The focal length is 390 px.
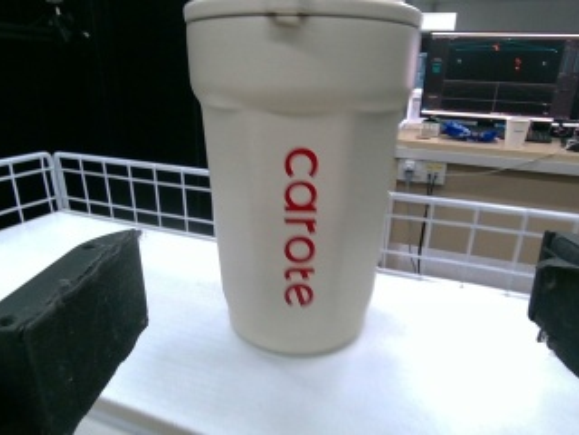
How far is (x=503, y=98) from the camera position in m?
1.631

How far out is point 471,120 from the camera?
1.703m

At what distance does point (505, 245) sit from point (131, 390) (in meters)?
1.531

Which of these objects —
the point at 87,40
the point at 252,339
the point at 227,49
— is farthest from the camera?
the point at 87,40

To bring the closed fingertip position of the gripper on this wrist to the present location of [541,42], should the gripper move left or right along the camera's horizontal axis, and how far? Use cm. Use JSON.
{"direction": "right", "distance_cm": 99.4}

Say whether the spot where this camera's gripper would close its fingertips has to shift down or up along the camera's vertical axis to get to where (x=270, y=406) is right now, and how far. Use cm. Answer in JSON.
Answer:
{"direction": "down", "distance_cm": 6.5}

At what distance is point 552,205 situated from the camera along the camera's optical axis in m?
1.334

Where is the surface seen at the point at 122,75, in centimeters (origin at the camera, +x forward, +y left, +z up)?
(131.2, 55.1, 46.9)

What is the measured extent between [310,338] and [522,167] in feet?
4.603

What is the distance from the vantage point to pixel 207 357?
17.5 centimetres

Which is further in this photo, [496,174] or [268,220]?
[496,174]

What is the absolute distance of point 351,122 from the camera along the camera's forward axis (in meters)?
0.137

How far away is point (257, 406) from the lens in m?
0.149

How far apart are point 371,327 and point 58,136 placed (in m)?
1.400

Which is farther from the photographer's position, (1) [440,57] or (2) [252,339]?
(1) [440,57]

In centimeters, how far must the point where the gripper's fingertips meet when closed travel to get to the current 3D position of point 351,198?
4.2

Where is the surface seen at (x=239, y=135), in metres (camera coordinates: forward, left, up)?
(0.143, 0.018, 0.030)

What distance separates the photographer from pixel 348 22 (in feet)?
0.402

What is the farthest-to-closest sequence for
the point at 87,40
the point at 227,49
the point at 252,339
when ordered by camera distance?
the point at 87,40, the point at 252,339, the point at 227,49

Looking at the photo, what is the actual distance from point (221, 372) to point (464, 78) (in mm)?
1806

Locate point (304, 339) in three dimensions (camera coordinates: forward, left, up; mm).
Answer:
(171, -7, -53)

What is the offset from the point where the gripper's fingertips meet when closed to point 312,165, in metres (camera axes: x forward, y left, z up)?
(0.029, 0.005, 0.025)

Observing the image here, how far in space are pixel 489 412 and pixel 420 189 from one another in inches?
55.95

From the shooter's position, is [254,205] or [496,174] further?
[496,174]

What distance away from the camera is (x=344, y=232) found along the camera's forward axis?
15.5cm

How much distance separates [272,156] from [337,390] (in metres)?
0.096

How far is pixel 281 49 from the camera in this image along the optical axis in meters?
0.125
